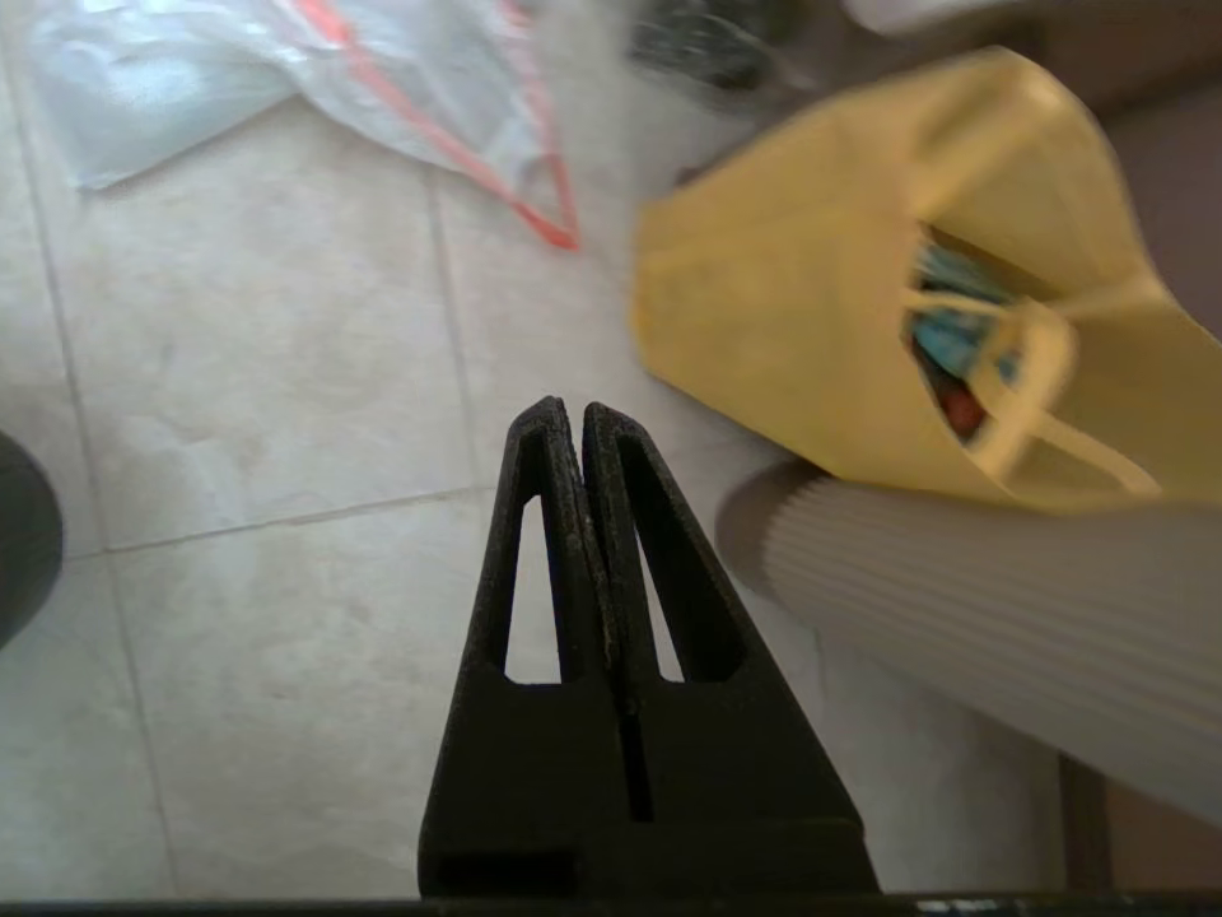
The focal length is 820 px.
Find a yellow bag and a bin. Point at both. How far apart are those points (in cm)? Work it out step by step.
Yellow bag: pixel (816, 331), depth ≈ 54.4 cm
Bin: pixel (13, 510), depth ≈ 54.5 cm
Difference in the image plane ≈ 54.9 cm
Depth difference = 54.5 - 54.4 = 0.1 cm
Total distance = √(difference in the image plane² + depth difference²) = √(54.9² + 0.1²) = 54.9 cm
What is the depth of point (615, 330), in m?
0.716
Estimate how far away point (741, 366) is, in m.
0.626
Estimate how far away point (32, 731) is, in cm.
64.3
